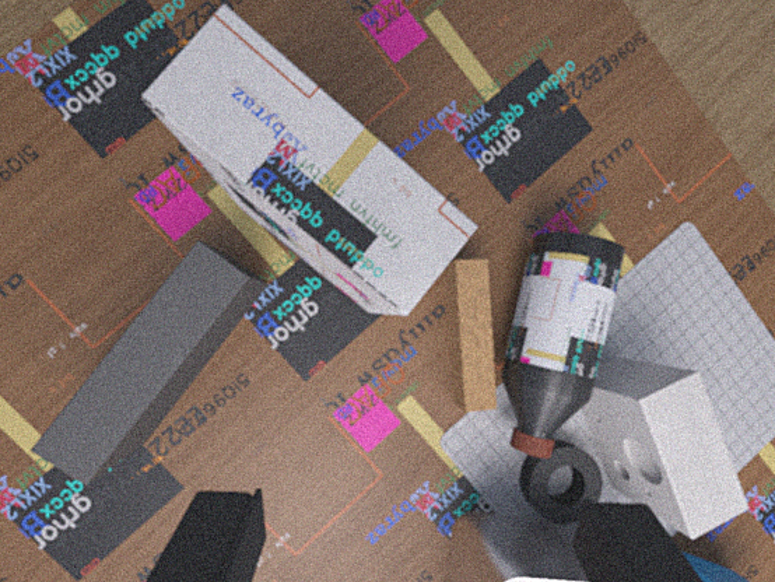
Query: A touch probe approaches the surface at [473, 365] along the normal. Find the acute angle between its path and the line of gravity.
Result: 0°
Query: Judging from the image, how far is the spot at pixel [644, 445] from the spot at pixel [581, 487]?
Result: 7.6 cm
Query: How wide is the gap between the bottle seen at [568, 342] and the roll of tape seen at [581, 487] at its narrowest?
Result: 1.1 cm
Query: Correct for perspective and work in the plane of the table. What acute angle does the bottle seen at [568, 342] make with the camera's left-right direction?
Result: 77°
